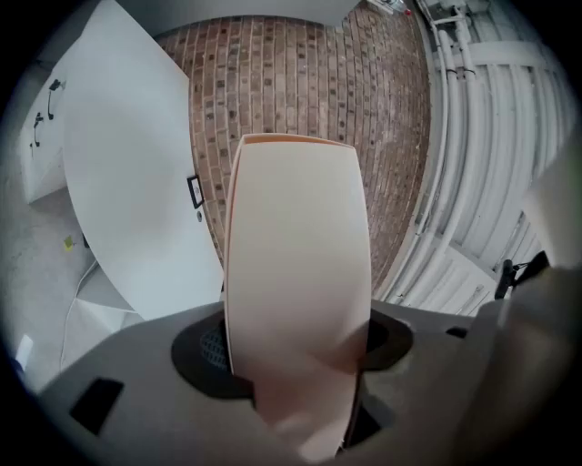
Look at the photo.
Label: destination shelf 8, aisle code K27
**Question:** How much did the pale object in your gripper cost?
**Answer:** Can't tell from the photo.

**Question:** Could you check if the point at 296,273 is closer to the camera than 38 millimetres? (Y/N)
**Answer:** N

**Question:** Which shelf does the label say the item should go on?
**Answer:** Shelf 8

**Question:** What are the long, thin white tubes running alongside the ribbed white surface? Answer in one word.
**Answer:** Pipes

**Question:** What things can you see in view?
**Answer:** A pale, flat-sided object in my gripper, a brick surface, a large white panel, white pipes and a ribbed white surface.

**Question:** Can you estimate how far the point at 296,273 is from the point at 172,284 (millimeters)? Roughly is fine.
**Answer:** ~616 millimetres

